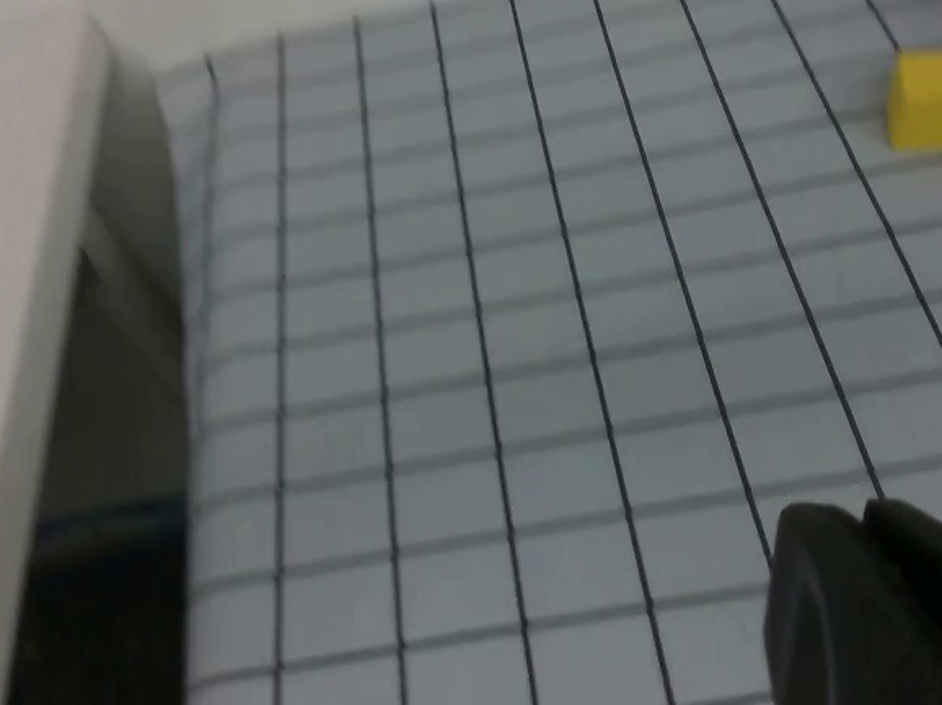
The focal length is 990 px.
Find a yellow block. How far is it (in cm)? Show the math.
Location: (937, 98)
Endpoints: (935, 49), (935, 150)
Size in pixels = 150 - 49 = 101 px
Actual size ≈ 5.1 cm
Depth = focal length * actual size / size in pixels = 990 * 5.1 / 101 = 50.0 cm
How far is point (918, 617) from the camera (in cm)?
8.7
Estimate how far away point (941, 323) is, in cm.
45.0
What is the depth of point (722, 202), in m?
0.514
